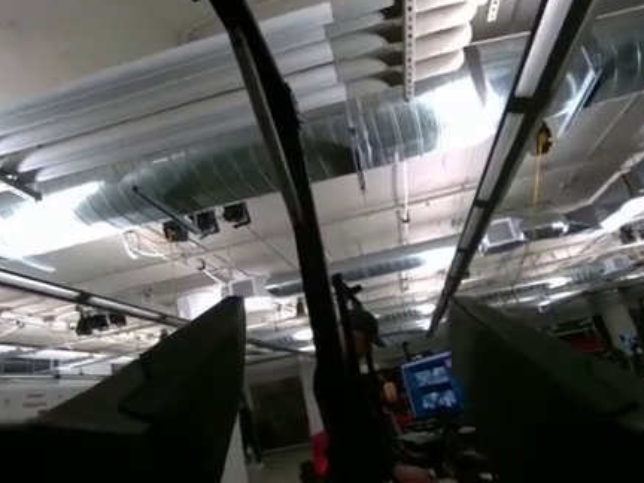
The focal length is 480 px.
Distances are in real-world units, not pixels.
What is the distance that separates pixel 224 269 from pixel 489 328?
221.89 inches

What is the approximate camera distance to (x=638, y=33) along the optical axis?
8.250 feet

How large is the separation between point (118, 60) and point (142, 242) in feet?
7.213

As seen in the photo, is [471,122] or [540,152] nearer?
[471,122]

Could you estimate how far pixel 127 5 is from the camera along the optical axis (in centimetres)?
214.7

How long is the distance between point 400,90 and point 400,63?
26.7cm

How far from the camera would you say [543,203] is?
5529 millimetres

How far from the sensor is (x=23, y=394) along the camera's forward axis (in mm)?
6176

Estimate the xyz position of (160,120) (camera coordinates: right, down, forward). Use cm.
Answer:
(-75.1, -56.5, 220.9)

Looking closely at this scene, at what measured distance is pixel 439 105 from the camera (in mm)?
2586

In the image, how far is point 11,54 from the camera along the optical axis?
2276 millimetres

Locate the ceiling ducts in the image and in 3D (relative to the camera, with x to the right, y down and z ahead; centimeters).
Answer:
(324, 134), at (1.2, -59.1, 266.9)

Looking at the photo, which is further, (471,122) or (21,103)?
(471,122)

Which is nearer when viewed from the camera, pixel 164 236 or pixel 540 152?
pixel 540 152

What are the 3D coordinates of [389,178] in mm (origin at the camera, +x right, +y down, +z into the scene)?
(591, -557, 4245)

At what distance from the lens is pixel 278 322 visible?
20.310 ft

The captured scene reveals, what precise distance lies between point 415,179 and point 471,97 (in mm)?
1823

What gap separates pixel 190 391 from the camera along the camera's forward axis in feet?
0.220
